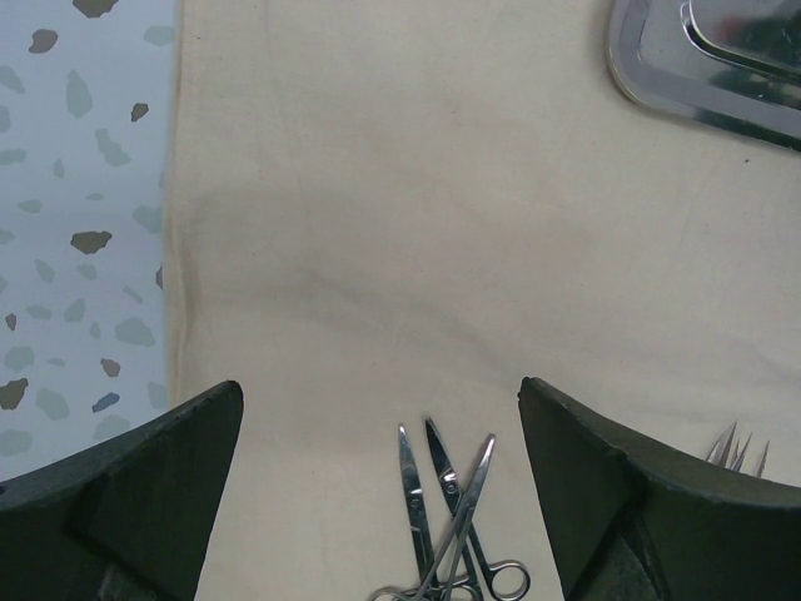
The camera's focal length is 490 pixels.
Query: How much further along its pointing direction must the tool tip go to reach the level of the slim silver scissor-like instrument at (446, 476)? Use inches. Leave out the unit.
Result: 1.2
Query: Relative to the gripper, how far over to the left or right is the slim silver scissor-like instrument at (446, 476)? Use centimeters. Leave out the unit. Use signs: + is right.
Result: 3.0
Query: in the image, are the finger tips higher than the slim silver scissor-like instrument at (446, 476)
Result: yes
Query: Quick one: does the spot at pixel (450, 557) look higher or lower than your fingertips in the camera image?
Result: lower
